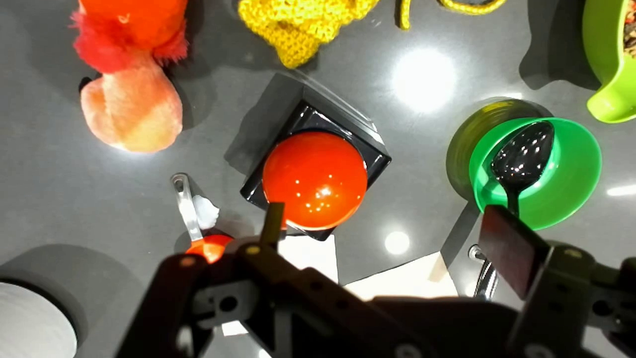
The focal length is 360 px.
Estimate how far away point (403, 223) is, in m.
0.435
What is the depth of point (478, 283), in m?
0.469
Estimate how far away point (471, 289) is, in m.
0.479
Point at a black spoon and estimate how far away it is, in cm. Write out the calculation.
Position in the image: (519, 162)
Endpoints: (504, 189), (543, 121)
Size in pixels = sqrt((543 - 504)^2 + (189 - 121)^2) = 78 px
Real size: about 7.7 cm
Depth = focal length * real size / size in pixels = 360 * 7.7 / 78 = 35.5 cm
